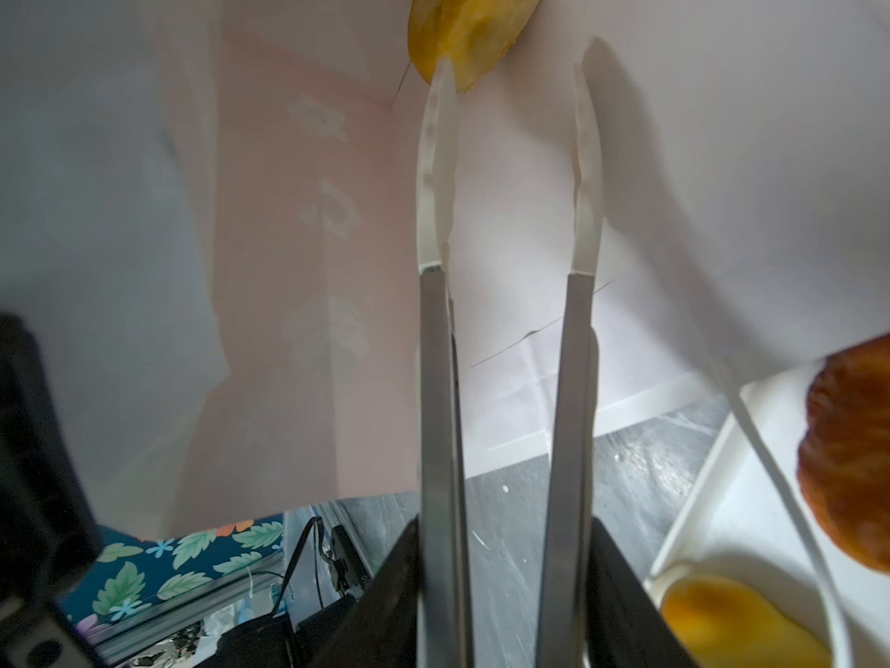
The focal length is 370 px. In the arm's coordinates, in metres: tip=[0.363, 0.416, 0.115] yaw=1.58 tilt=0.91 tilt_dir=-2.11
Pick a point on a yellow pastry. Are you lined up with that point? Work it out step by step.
Yellow pastry: at (464, 26)
Where the gripper would land if lowered vertically: (664, 441)
Offset right in the picture ≈ -0.055 m
Offset up in the picture ≈ 0.158 m
Picture right, in the arm's axes = (cos(yaw), sin(yaw)) = (cos(1.58), sin(1.58)) = (-0.009, 1.000)
Picture up, in the arm's axes = (-sin(yaw), cos(yaw)) = (-1.000, -0.009)
Move = offset right × picture right + offset up × picture up = -0.055 × (-0.009, 1.000) + 0.158 × (-1.000, -0.009) = (-0.158, -0.056) m
New position = tip + move = (0.363, 0.416) + (-0.158, -0.056) = (0.205, 0.360) m
Distance to move = √((-0.158)² + (-0.056)²) = 0.168 m
Lined up (within 0.02 m)? 0.168 ≥ 0.02, so no
